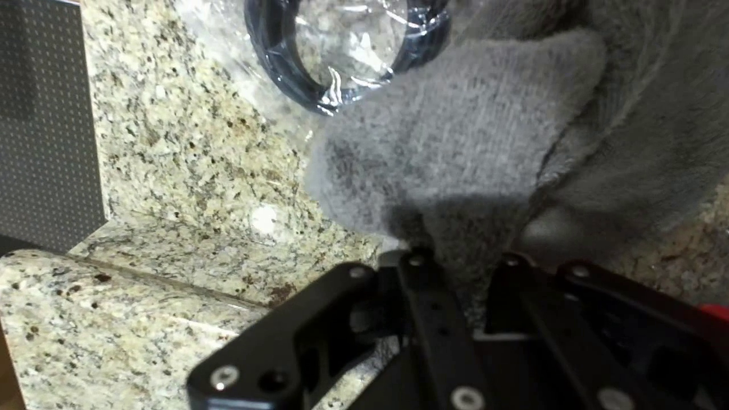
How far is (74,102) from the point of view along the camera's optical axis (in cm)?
131.6

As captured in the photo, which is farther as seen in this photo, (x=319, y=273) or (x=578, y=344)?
(x=319, y=273)

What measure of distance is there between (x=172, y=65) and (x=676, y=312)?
1.124 ft

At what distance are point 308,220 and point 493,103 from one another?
275 millimetres

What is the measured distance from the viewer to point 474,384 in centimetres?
7.1

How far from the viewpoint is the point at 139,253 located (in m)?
0.346

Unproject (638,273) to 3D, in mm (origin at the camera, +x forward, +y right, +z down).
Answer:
(350, 227, 56)

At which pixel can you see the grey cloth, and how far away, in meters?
(467, 125), 0.117 meters

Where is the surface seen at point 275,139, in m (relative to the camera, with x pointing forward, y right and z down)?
(0.340, -0.075, -0.054)

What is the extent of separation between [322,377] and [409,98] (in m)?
0.080

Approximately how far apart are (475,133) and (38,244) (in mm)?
1984

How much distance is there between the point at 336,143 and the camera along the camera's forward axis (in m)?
0.129

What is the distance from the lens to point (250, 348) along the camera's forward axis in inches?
3.54

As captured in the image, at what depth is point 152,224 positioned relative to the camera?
0.382 meters

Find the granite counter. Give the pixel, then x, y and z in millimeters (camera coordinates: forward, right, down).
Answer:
[171,142], at (354, -166, -54)

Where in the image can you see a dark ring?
(319,94)

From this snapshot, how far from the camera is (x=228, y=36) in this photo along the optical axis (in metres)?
0.305

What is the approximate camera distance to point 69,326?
0.997ft

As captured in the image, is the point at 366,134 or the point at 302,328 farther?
the point at 366,134

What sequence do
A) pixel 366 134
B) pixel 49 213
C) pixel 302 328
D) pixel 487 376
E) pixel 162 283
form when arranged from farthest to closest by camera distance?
pixel 49 213 → pixel 162 283 → pixel 366 134 → pixel 302 328 → pixel 487 376
